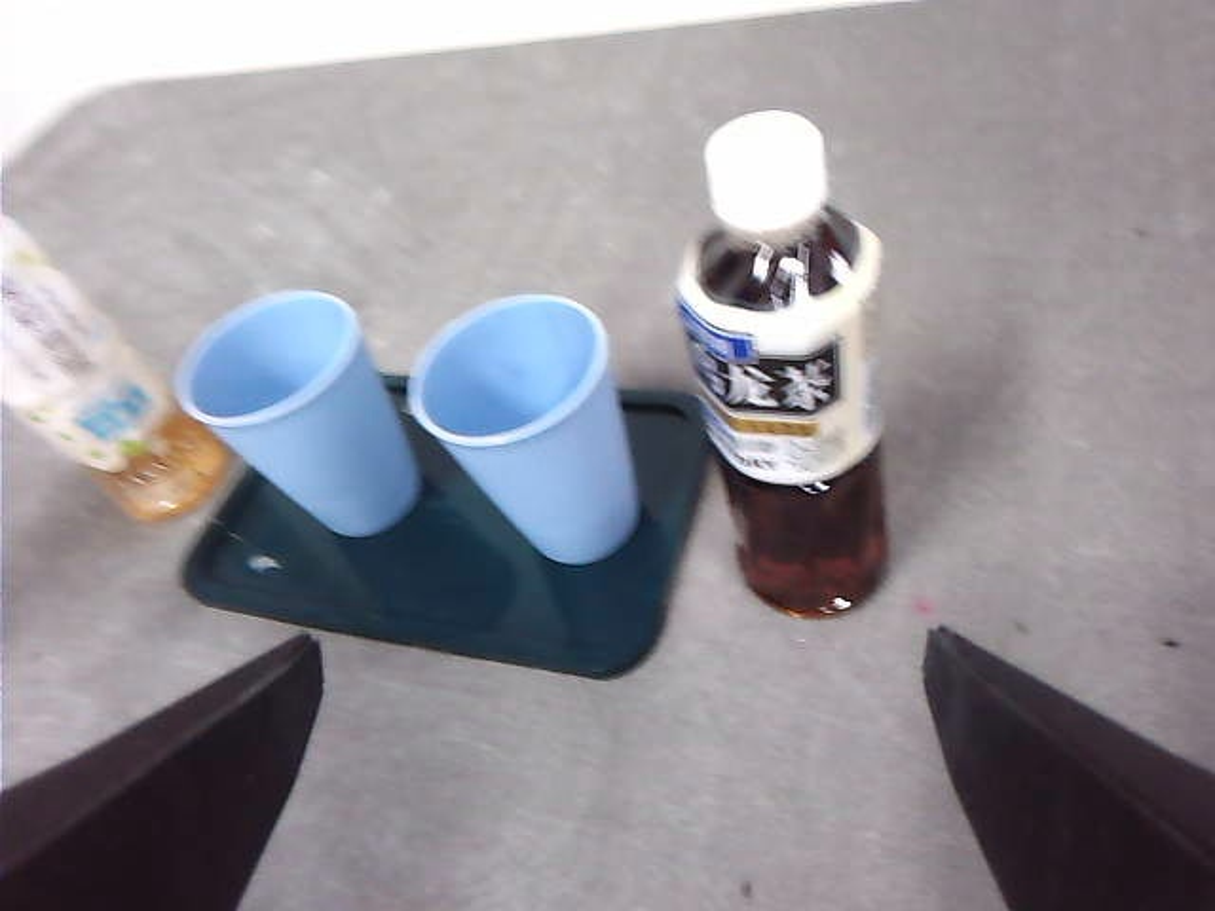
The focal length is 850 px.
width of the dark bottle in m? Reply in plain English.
It's about 0.053 metres across.
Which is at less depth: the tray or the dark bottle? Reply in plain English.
I'd say the dark bottle.
